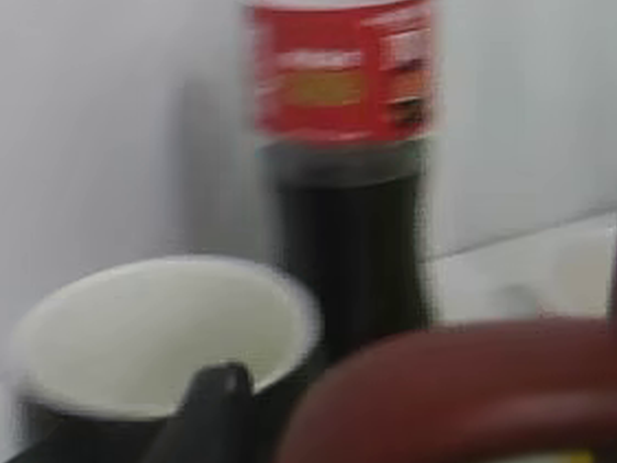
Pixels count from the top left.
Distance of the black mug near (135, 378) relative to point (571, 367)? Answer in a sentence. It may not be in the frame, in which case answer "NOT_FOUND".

The vector from point (571, 367) to the black mug near (135, 378) has a length of 24.3 cm.

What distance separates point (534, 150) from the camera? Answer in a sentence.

The range from the camera to point (534, 150) is 52.6 cm.

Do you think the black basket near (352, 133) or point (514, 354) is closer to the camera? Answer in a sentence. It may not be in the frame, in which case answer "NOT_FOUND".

NOT_FOUND

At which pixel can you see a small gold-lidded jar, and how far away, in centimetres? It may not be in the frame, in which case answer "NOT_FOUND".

NOT_FOUND

